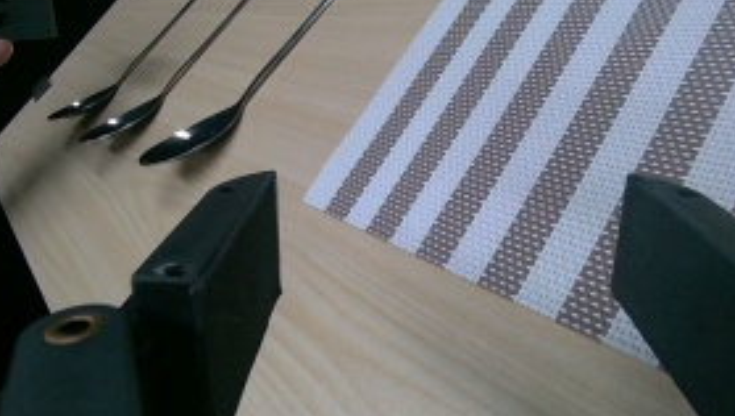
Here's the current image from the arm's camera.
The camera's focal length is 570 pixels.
[INFO] sensor-to-spot at 712,90 distance (millimeters): 127
[INFO] measured depth of the spot at 725,6 (millimeters): 137
[INFO] sensor-to-spot at 401,96 distance (millimeters): 199
[INFO] measured distance the spot at 680,88 to the spot at 725,6 (millimeters): 26
[INFO] closest to lens, the spot at 588,3 or the spot at 472,343: spot at 472,343
